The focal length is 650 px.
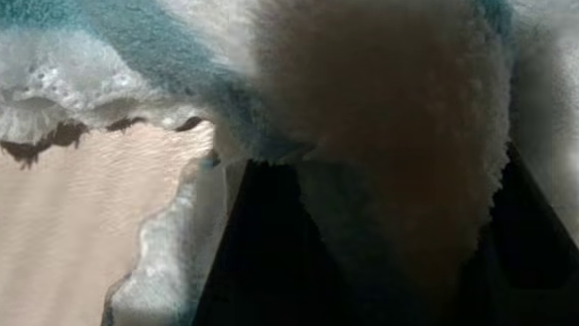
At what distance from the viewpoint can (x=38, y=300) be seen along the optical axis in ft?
0.47

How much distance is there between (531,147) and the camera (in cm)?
11.7

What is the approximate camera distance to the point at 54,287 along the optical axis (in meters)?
0.14

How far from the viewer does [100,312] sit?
14.2 centimetres

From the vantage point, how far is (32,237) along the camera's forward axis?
0.463 ft

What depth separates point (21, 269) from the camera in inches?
5.57

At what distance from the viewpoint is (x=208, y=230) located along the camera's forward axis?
0.12 meters
